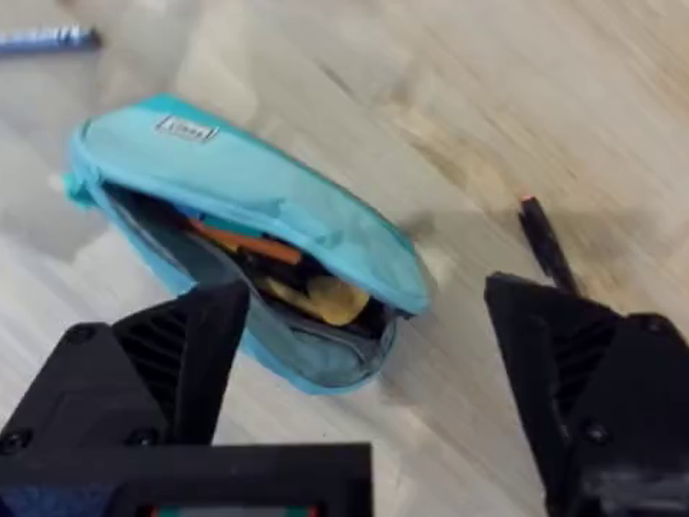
Prompt: Distance of the silvery grey pen located at 5,42 from the lens? No need to be exact. Write numbers in words.
Response: Thirty-eight centimetres.

Prompt: what depth is pixel 71,320 at
No need to be exact. Write numbers in words.
Response: Forty centimetres.

Prompt: If I'm looking through this camera, how far away is pixel 269,145? No need to be exact. Write numbers in words.
Response: Thirty-four centimetres.

Prompt: Depth reading at pixel 481,86? No need to be exact. Write numbers in words.
Response: Thirty-five centimetres.

Prompt: Distance of pixel 395,177 from the lens? No need to be exact. Write numbers in words.
Response: Thirty-six centimetres.

Prompt: Say how far the silvery grey pen located at 5,42 is from pixel 517,161. No need to be exact. Write numbers in words.
Response: Thirty-seven centimetres.

Prompt: Estimate depth: pixel 250,117. No need to be exact. Write numbers in words.
Response: Thirty-seven centimetres.

